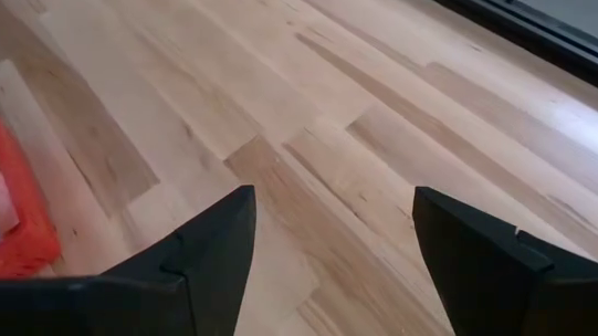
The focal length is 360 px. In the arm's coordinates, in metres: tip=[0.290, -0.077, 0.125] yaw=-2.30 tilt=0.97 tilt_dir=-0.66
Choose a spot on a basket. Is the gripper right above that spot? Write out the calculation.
Basket: pixel (39, 241)
Going straight down, the gripper lands at: (347, 293)
Offset right in the picture ≈ -0.185 m
Offset up in the picture ≈ 0.024 m
Picture right, in the arm's axes = (cos(yaw), sin(yaw)) = (cos(-2.30), sin(-2.30)) = (-0.666, -0.746)
Picture up, in the arm's axes = (-sin(yaw), cos(yaw)) = (0.746, -0.666)
Move = offset right × picture right + offset up × picture up = -0.185 × (-0.666, -0.746) + 0.024 × (0.746, -0.666) = (0.141, 0.122) m
New position = tip + move = (0.290, -0.077) + (0.141, 0.122) = (0.431, 0.045) m
Length of the move = √(0.141² + 0.122²) = 0.186 m
Lined up (within 0.02 m)? 0.186 ≥ 0.02, so no
